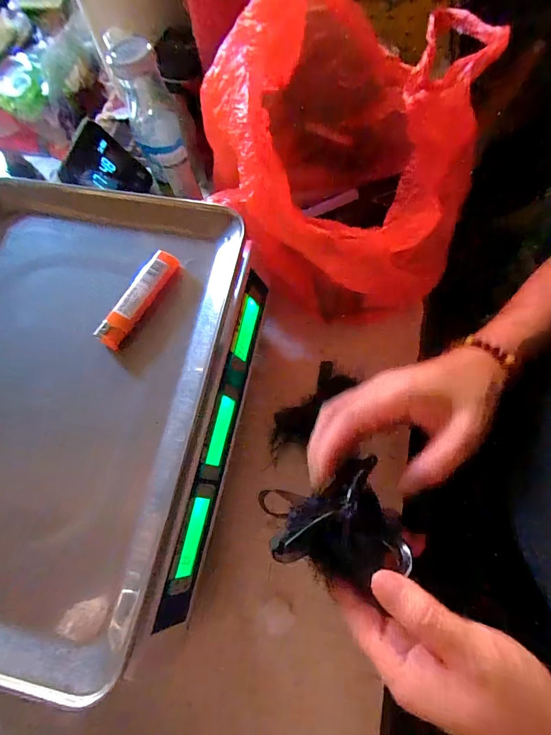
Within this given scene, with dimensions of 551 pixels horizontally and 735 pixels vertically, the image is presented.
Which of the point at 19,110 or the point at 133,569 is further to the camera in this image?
the point at 19,110

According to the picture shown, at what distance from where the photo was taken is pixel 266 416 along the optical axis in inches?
13.63

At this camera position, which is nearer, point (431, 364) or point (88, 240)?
point (431, 364)

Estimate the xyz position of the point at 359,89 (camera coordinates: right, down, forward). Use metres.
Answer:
(0.086, -0.280, 0.361)

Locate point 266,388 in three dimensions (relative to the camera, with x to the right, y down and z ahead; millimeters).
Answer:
(-9, 22, 359)

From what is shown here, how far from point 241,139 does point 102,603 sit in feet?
0.955

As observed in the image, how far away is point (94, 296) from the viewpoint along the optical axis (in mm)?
282

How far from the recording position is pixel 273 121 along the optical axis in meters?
0.405

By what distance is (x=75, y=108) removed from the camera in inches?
44.38

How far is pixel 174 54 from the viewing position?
1.630 feet

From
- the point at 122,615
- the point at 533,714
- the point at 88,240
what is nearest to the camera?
the point at 533,714

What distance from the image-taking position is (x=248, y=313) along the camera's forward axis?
319 mm

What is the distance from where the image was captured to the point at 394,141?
38.4 centimetres

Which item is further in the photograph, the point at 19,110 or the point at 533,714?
the point at 19,110

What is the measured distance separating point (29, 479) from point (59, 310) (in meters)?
0.127

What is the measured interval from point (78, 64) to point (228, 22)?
107.2 cm

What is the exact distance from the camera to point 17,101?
1.180m

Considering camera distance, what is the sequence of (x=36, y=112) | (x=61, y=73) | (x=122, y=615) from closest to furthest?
(x=122, y=615) → (x=61, y=73) → (x=36, y=112)

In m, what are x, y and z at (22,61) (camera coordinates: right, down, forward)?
(-0.851, -1.029, 1.226)

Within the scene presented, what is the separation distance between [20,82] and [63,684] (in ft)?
5.284

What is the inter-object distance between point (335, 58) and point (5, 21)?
1.760m

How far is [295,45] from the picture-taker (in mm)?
227

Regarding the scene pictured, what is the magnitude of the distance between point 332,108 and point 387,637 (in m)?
0.464
